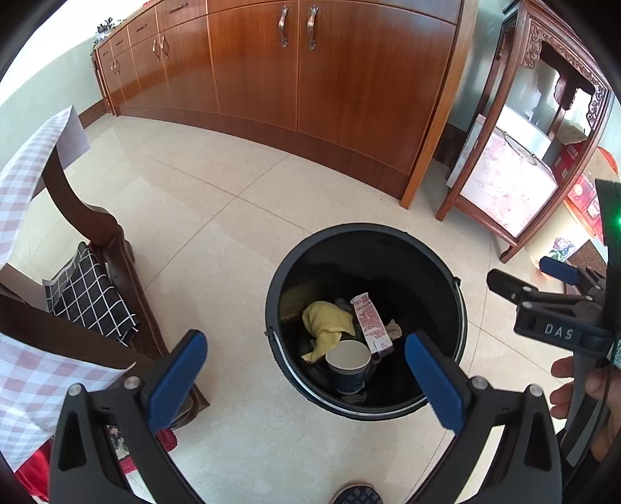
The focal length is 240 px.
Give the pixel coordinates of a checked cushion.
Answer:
[89,295]

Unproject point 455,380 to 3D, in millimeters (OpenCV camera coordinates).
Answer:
(53, 40, 63)

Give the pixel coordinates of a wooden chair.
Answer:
[97, 248]

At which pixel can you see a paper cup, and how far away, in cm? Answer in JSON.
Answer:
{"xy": [348, 366], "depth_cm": 34.4}

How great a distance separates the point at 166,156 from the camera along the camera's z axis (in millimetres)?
812

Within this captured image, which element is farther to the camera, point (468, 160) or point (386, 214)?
point (386, 214)

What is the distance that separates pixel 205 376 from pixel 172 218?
0.466 meters

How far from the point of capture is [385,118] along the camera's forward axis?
0.501 metres

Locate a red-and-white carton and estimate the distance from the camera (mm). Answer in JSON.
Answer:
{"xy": [371, 324], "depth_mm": 370}

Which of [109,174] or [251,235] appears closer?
[251,235]

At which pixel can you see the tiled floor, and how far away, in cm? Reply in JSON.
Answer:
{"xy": [217, 217], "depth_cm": 63.0}

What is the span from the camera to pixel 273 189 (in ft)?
2.274

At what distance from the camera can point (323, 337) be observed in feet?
1.244

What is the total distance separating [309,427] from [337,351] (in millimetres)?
173

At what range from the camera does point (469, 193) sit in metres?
0.559

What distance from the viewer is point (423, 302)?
0.332m

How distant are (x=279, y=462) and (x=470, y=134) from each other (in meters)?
0.878

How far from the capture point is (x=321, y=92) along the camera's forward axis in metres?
0.531

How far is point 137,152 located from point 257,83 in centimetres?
70.9

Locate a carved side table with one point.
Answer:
(495,116)

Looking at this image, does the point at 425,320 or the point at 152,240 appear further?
the point at 152,240

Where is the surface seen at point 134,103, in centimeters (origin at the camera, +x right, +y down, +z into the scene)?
(-114.0, -109.0, 101.2)

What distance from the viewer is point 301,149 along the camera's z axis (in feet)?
2.468
